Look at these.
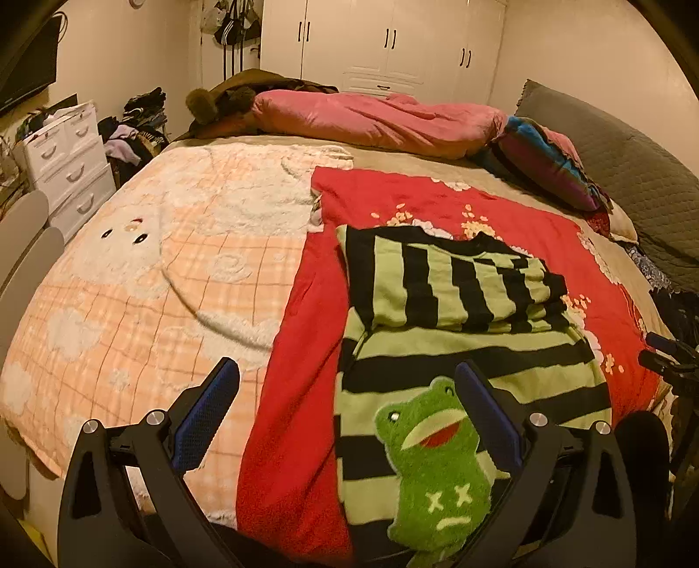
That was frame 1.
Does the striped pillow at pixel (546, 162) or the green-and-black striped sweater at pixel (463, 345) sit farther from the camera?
The striped pillow
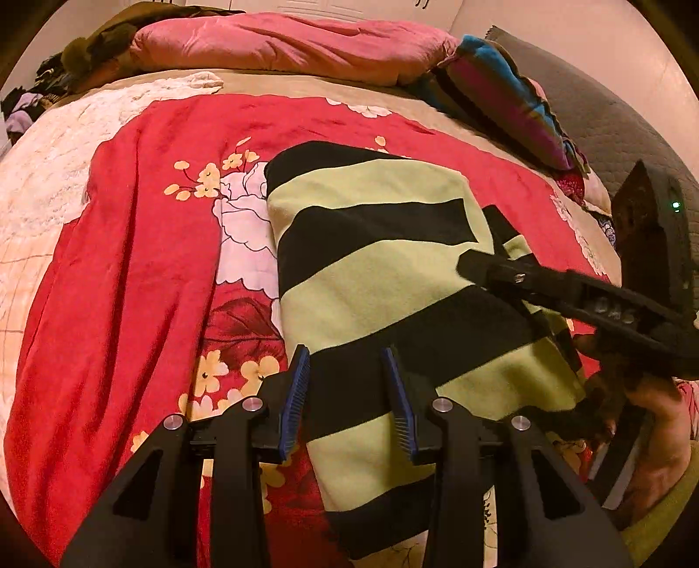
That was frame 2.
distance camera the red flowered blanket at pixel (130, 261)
Approximately 6.0 in
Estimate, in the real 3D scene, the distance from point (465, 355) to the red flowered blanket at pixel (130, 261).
Approximately 9.0 in
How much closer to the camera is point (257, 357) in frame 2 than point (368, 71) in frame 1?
71.4 in
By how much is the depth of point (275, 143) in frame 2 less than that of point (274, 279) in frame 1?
4.0 in
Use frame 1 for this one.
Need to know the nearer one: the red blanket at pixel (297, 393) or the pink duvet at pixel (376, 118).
The red blanket
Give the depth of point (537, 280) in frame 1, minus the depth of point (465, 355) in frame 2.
9.4 in
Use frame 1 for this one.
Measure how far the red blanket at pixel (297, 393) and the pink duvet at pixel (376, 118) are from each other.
Approximately 35.0 in
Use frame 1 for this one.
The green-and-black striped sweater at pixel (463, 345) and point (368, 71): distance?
Approximately 107.2 in
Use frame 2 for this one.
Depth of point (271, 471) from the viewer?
Approximately 4.6 in
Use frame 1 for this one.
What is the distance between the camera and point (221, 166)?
Approximately 24.6 in
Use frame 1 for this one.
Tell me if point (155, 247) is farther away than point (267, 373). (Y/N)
Y
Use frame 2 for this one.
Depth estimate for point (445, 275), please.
Approximately 5.3 in
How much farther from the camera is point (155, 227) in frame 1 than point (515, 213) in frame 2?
2.9 in
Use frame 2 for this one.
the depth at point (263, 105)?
Approximately 12.0 in
